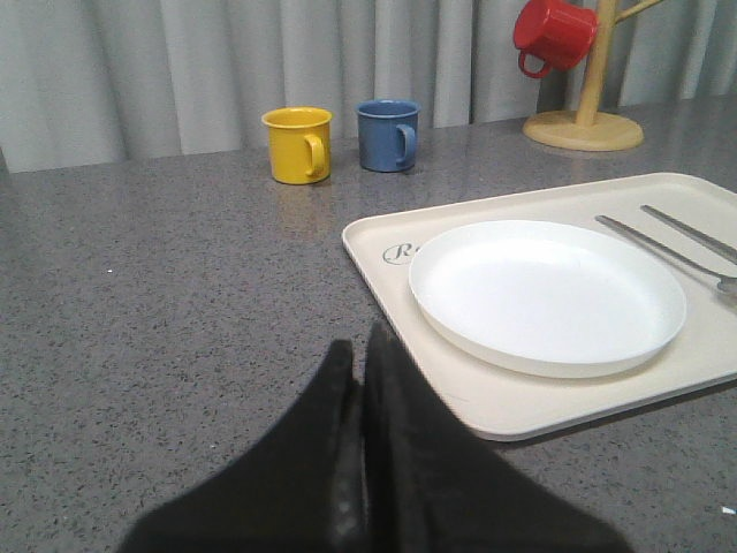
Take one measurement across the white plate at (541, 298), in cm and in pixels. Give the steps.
Real size ≈ 17.7 cm
Opposite edges: (409, 281), (684, 317)
Size in pixels = √((684 - 409)² + (317 - 281)²) = 277 px
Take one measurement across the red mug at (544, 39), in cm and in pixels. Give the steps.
Real size ≈ 9.0 cm
Opposite edges: (514, 39), (593, 39)
Size in pixels = 593 - 514 = 79 px
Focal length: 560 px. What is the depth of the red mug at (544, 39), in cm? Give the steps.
Distance from the camera = focal length × real size / size in pixels = 560 × 9.0 / 79 = 63.8 cm
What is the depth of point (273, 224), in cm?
53.8
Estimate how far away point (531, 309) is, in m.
0.396
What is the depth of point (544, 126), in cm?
76.5
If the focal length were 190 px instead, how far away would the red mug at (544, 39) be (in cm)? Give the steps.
Distance from the camera = focal length × real size / size in pixels = 190 × 9.0 / 79 = 21.6 cm
